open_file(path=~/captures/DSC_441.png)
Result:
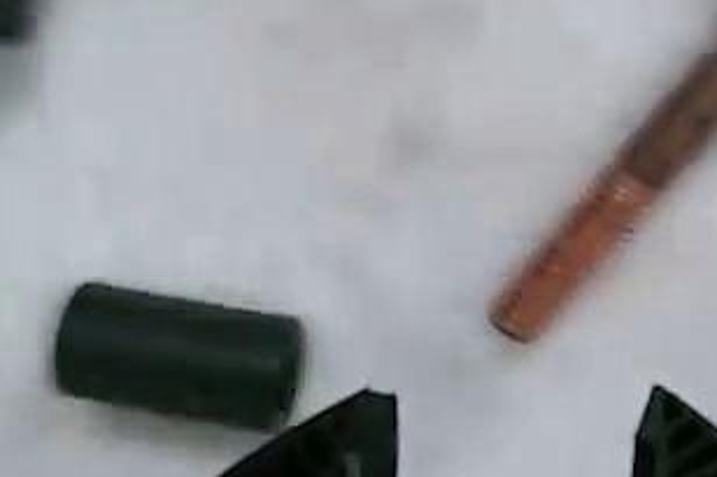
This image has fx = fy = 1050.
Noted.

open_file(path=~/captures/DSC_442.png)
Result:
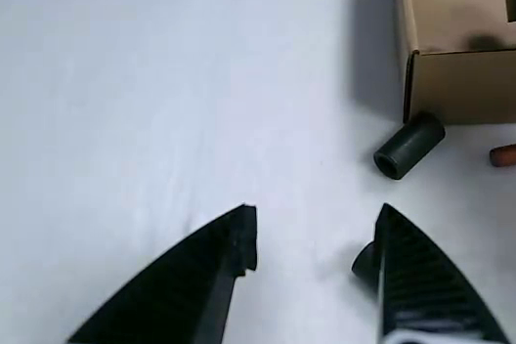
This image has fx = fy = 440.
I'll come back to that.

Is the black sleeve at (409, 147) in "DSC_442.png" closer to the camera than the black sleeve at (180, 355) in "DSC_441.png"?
no
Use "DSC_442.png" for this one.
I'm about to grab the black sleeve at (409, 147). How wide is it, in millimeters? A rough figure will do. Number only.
17
